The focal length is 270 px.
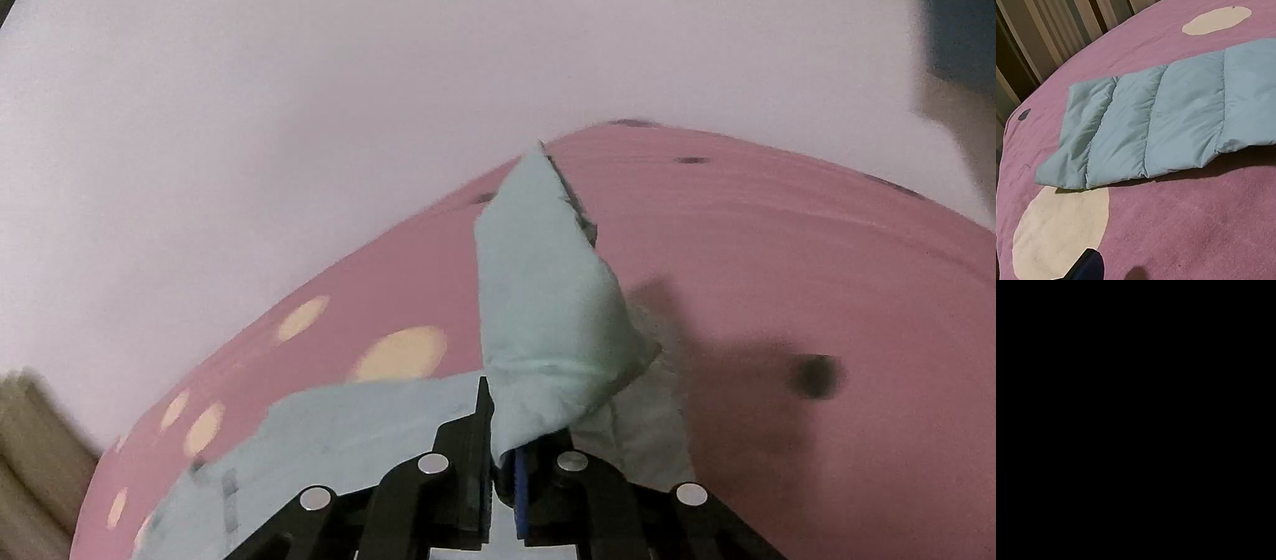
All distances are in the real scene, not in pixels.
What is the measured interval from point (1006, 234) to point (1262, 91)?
9.11 inches

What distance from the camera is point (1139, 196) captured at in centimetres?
15.4

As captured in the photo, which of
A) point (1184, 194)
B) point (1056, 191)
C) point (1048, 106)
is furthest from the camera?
point (1048, 106)

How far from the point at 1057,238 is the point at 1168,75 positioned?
15.1 centimetres

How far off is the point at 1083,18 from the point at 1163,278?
0.641 meters

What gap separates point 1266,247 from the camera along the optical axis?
95 millimetres

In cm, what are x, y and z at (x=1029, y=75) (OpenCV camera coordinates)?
(-26.9, -16.0, 61.0)

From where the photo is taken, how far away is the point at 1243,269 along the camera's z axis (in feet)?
0.308

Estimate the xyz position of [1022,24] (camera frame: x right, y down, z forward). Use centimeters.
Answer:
(-28.5, -27.2, 55.0)

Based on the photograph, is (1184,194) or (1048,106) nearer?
(1184,194)

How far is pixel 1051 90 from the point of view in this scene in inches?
18.96

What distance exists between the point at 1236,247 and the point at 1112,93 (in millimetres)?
180

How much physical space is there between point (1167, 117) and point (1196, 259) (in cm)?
9.7

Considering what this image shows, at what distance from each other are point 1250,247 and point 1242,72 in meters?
0.126

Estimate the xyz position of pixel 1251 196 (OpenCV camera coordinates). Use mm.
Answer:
(54, 27, 116)

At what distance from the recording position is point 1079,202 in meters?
0.182

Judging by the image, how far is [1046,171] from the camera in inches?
7.92

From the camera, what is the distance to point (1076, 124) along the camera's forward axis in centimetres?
23.2

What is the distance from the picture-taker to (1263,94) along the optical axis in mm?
146

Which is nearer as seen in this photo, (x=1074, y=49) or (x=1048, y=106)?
(x=1048, y=106)

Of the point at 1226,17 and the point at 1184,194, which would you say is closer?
the point at 1184,194

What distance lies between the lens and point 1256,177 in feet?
0.398

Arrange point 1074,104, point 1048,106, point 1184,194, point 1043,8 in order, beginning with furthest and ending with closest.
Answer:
1. point 1043,8
2. point 1048,106
3. point 1074,104
4. point 1184,194
